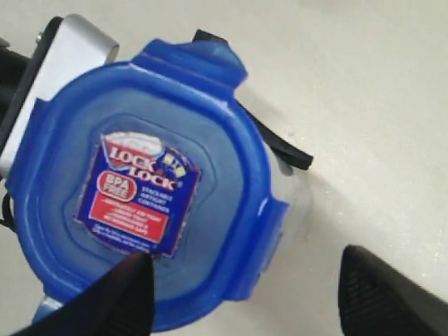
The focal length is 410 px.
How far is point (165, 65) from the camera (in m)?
0.141
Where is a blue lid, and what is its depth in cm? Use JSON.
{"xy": [143, 158], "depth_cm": 13.7}
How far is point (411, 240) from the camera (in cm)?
27.1
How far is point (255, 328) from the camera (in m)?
0.293
